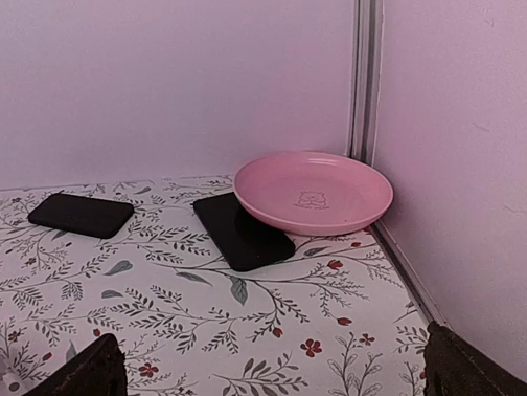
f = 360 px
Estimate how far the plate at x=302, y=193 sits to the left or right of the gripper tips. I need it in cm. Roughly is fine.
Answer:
4 cm to the right, roughly.
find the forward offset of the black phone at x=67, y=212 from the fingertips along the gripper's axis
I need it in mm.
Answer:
I'd say 292 mm.
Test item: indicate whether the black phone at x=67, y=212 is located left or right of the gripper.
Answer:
Looks like left.
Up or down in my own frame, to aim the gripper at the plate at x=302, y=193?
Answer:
To aim directly at the plate at x=302, y=193, the end effector must shift, in its own frame, down.
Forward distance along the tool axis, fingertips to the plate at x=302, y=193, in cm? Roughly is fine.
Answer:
Something like 34 cm.
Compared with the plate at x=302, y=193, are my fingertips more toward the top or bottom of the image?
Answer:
The fingertips are closer to the bottom edge than the plate at x=302, y=193.
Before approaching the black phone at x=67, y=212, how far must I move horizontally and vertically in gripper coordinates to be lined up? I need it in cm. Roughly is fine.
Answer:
You'd move 27 cm to the left and 14 cm down.
